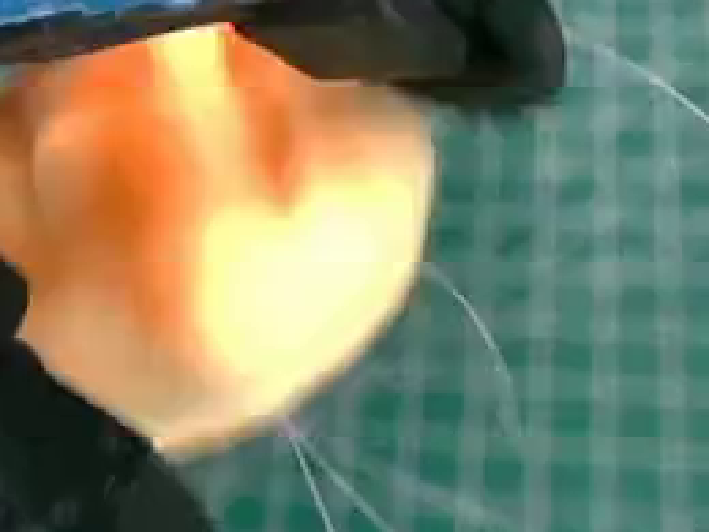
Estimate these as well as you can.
* **distance from the spot at pixel <424, 418> to the spot at pixel <593, 459> (inches):** 1.0
* **distance from the spot at pixel <336, 437> to the spot at pixel <445, 315> (inches):** 1.0
* **distance from the spot at pixel <544, 328> to the spot at pixel <462, 527> (inches):** 1.3
* **the spot at pixel <533, 320> camera depth (inches):** 6.8
* **the spot at pixel <544, 328> distance from lens (inches):** 6.7
